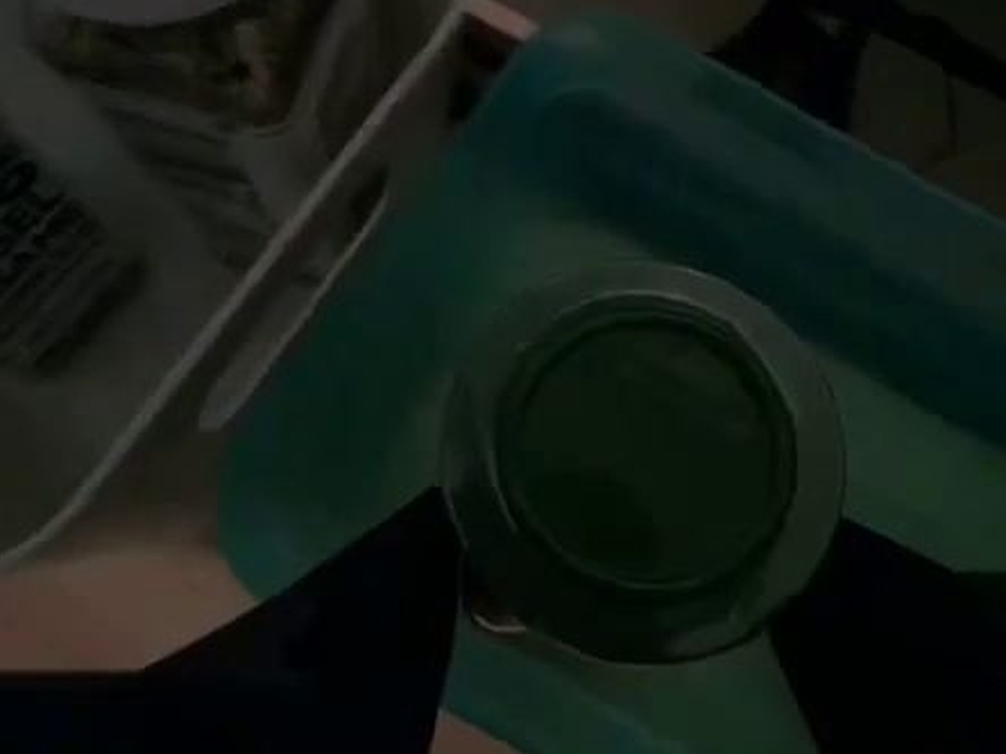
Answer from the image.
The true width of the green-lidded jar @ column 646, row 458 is 4 cm.
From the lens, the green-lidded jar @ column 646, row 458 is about 8 cm away.
